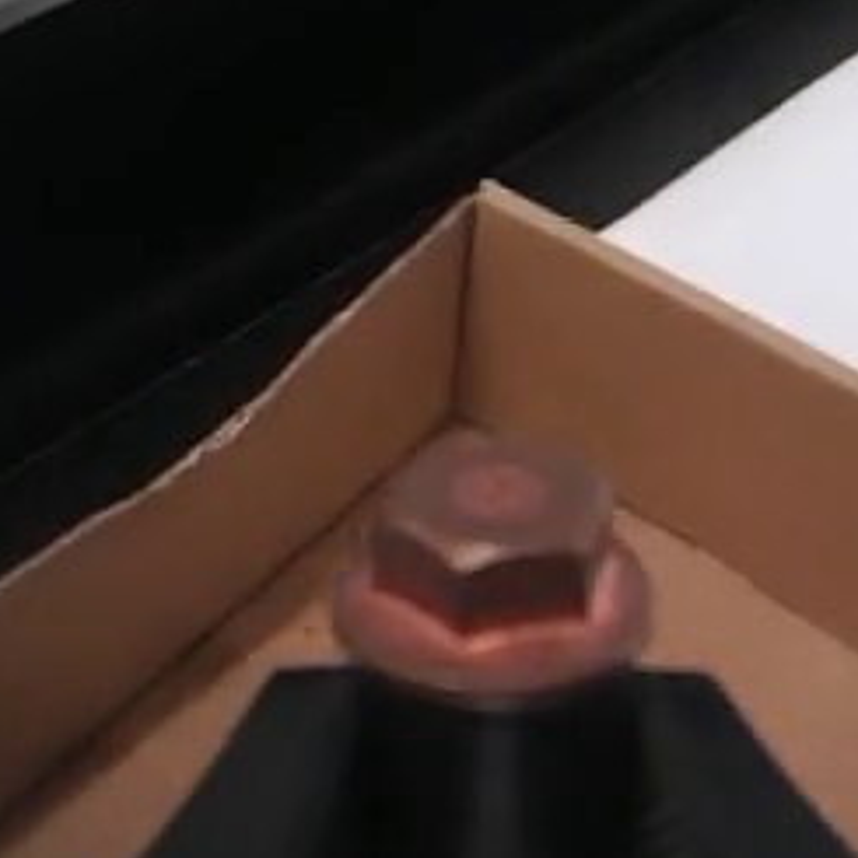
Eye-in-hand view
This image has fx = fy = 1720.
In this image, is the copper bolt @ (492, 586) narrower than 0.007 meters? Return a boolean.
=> False
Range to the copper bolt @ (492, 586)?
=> Around 10.2 centimeters.
